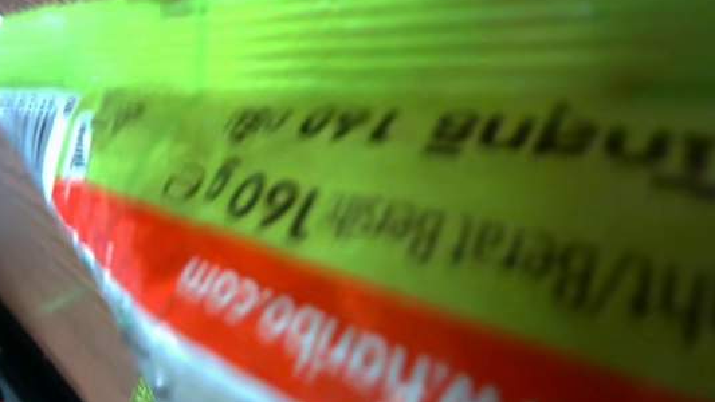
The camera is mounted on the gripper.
So how far away from us is pixel 405,64 in this picture? -> About 6.6 cm
So how far away from us is pixel 24,327 in this picture? -> About 34.1 cm
So how far away from us is pixel 447,79 in this picture? -> About 6.4 cm
